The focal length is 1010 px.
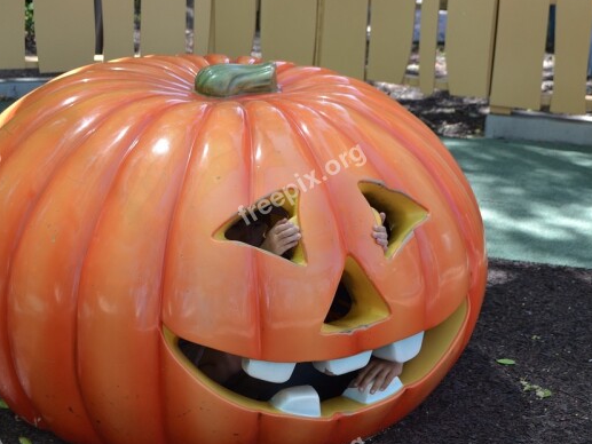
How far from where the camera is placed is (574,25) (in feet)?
22.8

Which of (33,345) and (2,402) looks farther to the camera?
(2,402)

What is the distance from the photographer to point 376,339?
119 inches

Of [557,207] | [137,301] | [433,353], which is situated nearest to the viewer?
[137,301]

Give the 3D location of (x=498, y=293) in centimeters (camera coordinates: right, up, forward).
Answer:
(93, -33, 464)

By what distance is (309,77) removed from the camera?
3667 millimetres

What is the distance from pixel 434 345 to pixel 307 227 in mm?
773

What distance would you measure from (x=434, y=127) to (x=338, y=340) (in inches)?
191

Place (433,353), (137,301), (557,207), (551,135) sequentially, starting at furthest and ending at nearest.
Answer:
(551,135) > (557,207) > (433,353) > (137,301)

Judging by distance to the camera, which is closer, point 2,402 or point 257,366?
point 257,366

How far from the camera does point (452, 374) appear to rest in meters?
3.90

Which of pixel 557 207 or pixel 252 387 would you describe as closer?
pixel 252 387

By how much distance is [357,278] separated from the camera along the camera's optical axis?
303 cm

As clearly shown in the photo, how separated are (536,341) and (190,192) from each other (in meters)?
1.90

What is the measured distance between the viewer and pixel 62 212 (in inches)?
117

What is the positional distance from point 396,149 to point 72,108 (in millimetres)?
1041

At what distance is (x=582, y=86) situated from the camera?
279 inches

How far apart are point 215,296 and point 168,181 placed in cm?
37

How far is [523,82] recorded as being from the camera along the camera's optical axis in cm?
715

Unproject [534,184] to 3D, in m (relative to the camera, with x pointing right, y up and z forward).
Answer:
(1.48, 0.23, 6.28)

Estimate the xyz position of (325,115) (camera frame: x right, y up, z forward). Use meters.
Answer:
(0.09, 0.34, 3.21)

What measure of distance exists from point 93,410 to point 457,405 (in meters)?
1.35

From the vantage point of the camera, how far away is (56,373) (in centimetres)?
304
